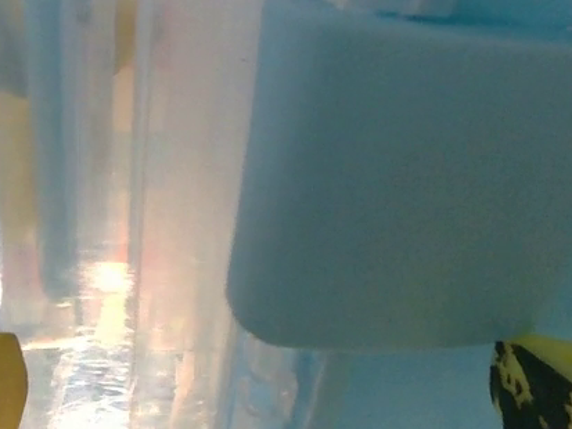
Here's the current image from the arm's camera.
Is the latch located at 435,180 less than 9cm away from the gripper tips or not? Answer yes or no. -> Yes.
